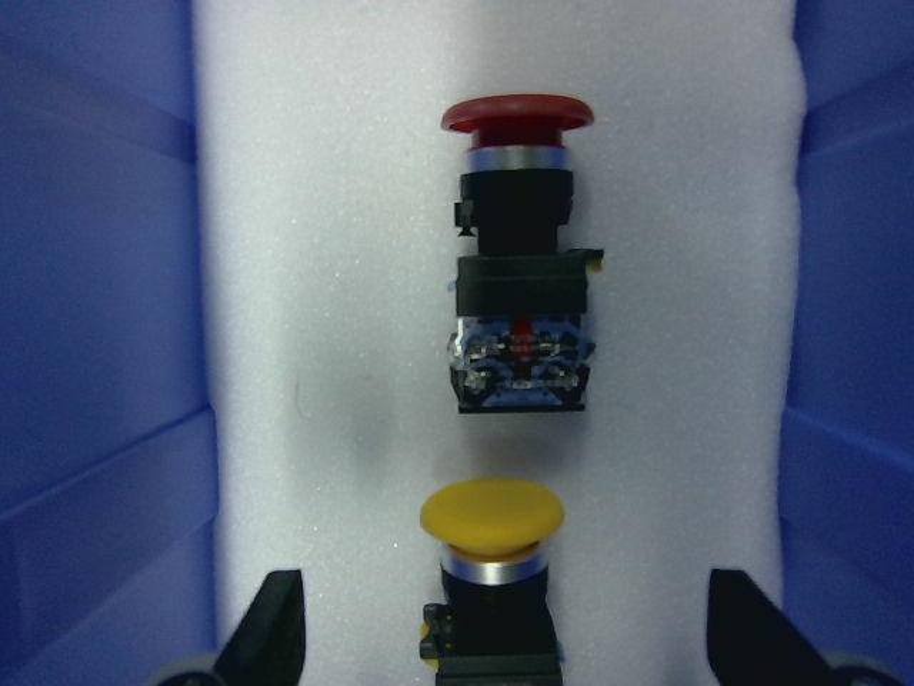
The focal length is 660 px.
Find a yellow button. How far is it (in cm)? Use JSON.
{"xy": [493, 518], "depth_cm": 17.3}
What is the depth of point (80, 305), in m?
0.141
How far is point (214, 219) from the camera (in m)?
0.192
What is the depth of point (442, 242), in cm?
19.1
